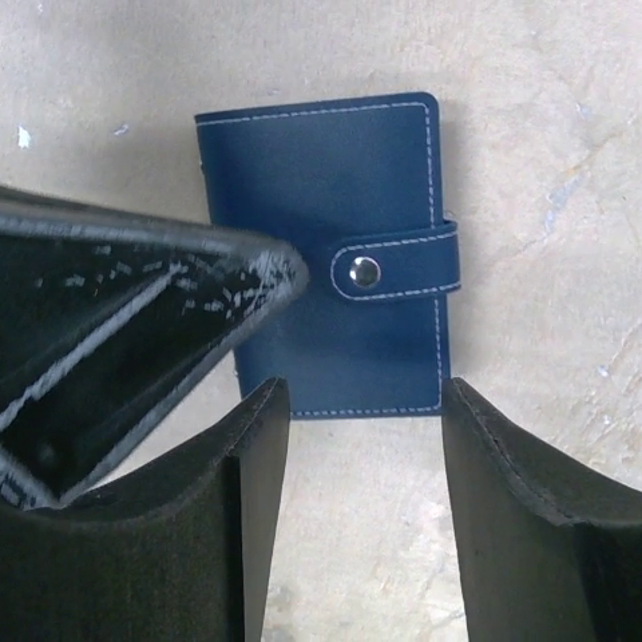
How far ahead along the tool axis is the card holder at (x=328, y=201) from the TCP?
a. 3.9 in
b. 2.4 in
b
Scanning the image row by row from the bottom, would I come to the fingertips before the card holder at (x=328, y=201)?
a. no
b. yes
b
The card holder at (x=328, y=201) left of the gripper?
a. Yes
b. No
a
